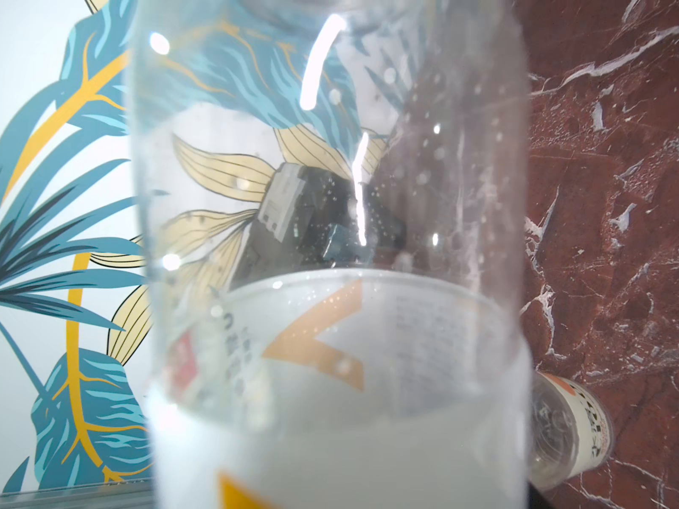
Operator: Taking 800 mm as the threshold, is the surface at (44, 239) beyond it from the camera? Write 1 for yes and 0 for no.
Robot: 0
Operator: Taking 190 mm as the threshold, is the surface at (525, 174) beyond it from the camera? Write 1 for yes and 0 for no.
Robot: 1
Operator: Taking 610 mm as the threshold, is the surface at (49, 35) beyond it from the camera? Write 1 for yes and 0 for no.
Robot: 0
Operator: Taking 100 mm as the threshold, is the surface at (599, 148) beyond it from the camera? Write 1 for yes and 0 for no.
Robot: 1
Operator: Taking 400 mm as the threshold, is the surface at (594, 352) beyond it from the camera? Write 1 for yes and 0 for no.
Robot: 0
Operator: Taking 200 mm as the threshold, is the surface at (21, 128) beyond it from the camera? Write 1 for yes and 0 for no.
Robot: 1
